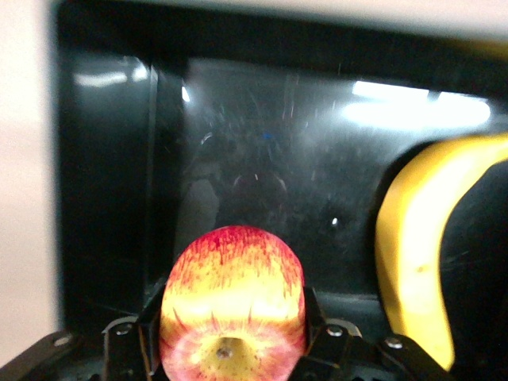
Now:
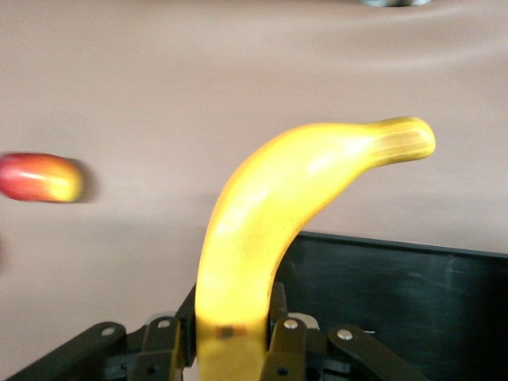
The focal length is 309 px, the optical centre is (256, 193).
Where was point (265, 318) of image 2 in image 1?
moved
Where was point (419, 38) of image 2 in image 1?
out of view
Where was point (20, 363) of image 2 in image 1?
out of view
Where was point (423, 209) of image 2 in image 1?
[447, 16]
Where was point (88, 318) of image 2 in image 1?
out of view
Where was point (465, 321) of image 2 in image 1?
[478, 206]
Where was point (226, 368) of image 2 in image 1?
out of view
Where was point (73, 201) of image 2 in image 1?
out of view
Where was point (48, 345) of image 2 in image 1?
out of view
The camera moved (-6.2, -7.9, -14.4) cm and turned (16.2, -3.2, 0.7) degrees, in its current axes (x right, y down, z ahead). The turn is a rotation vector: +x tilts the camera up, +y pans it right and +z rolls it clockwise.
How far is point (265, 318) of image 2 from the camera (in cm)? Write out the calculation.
In image 1: it moved, so can't triangulate
Estimated depth ≈ 12.3 cm
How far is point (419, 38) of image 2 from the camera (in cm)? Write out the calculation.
In image 1: out of view, so can't triangulate
Estimated depth ≈ 37.4 cm
